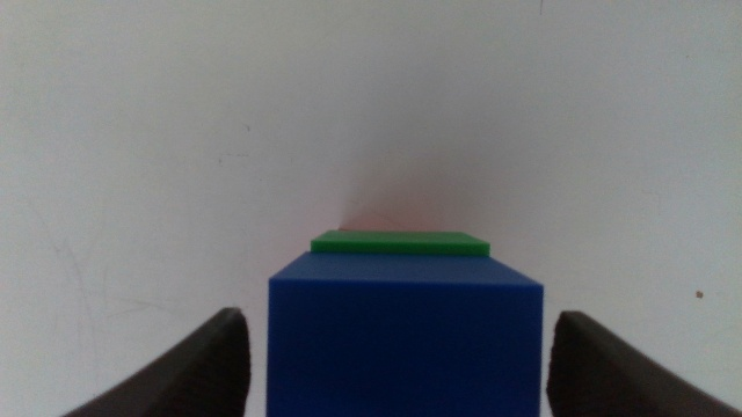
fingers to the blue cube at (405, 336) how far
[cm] 0.3
